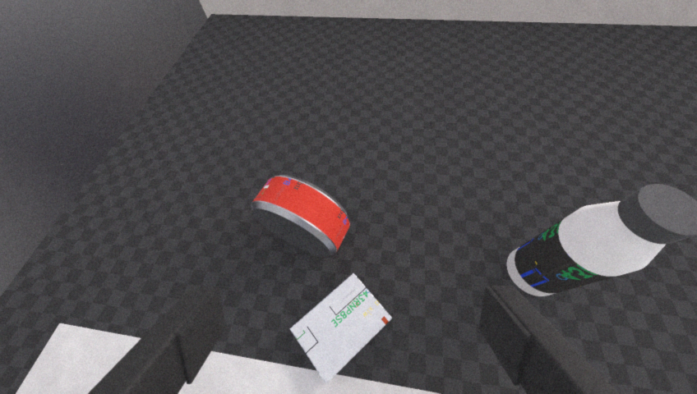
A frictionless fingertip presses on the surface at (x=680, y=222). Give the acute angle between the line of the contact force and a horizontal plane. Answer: 90°
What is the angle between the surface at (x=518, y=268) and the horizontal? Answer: 89°
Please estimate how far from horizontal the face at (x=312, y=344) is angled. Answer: 0°
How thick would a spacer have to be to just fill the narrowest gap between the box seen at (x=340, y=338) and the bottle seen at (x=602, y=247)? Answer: 12.0 centimetres
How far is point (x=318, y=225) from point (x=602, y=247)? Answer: 18.1 centimetres
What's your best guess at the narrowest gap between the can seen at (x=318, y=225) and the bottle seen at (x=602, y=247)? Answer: 15.1 centimetres
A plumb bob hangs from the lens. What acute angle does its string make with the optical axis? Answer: 30°
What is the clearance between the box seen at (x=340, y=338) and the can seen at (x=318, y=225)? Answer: 2.4 centimetres
